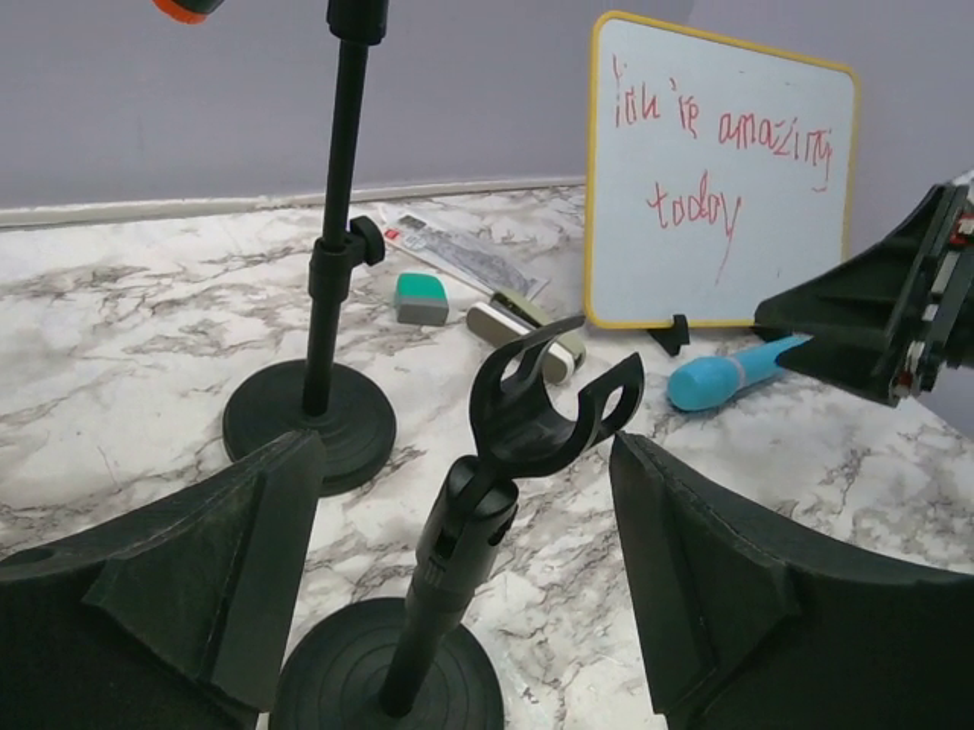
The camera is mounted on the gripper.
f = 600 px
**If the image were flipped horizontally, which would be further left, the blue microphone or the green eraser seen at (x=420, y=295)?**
the blue microphone

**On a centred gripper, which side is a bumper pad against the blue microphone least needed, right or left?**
left

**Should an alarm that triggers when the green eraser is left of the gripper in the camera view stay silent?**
no

